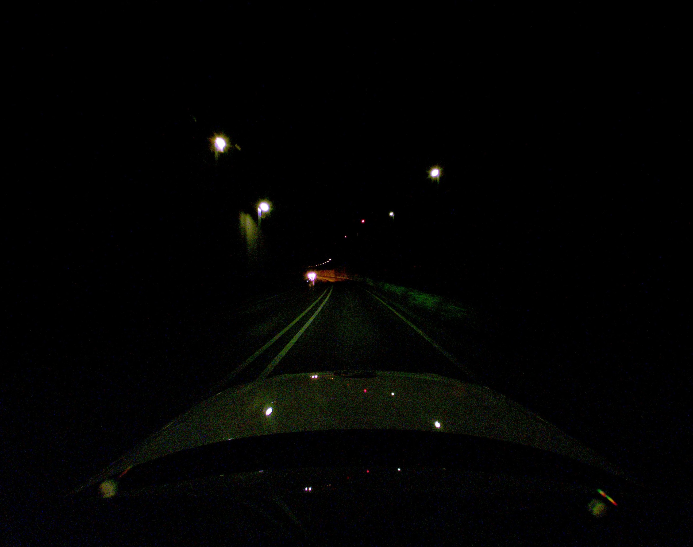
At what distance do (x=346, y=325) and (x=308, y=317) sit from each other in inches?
76.6

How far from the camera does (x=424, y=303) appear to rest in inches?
359

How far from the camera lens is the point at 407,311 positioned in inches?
377

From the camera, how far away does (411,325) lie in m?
7.35

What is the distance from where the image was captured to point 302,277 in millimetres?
44530

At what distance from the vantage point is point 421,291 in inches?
385

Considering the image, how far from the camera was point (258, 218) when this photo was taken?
69.6 ft

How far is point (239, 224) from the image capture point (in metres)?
17.2

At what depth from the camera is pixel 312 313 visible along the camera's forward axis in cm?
962

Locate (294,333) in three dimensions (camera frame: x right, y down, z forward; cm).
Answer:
(-137, 148, 628)

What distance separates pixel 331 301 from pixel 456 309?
319 inches

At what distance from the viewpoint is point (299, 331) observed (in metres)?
6.61

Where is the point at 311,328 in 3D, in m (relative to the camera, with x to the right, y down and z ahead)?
(-1.07, 1.49, 6.86)

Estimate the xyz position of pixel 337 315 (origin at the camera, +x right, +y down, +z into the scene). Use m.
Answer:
(-0.51, 1.51, 9.20)
